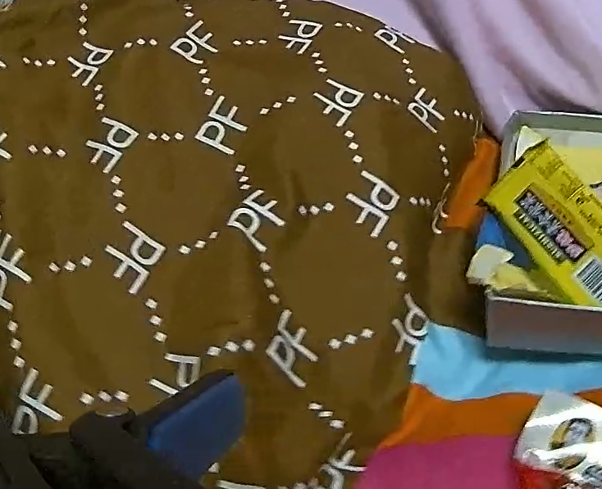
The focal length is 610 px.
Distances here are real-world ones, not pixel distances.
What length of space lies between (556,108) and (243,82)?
27.6 centimetres

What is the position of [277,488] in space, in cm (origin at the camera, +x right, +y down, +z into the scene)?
(-1.3, 9.6, 23.0)

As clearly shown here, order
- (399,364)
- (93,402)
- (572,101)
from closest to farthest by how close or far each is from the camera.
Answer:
(93,402), (399,364), (572,101)

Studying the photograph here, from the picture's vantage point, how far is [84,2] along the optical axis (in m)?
0.38

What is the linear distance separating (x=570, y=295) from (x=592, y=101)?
232 millimetres

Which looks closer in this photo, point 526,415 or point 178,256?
point 526,415

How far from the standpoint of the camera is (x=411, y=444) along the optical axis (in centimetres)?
28.0

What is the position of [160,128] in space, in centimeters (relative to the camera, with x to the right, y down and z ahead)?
(-8.6, -6.8, 35.6)

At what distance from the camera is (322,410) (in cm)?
28.4

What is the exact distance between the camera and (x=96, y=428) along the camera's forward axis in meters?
0.10

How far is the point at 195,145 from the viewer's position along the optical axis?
14.14 inches

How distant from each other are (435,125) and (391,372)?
177mm

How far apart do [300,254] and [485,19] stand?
291 millimetres

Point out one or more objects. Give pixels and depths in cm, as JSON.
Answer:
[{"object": "brown patterned quilt", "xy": [107, 187], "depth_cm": 32.6}, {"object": "red-and-white snack packet", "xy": [587, 470], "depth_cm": 23.0}, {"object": "yellow packet", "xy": [570, 228], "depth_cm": 31.6}]

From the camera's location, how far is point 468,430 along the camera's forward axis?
279 millimetres

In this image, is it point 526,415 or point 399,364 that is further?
point 399,364

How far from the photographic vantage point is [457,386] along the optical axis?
1.050ft

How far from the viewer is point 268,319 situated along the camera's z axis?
0.978 feet
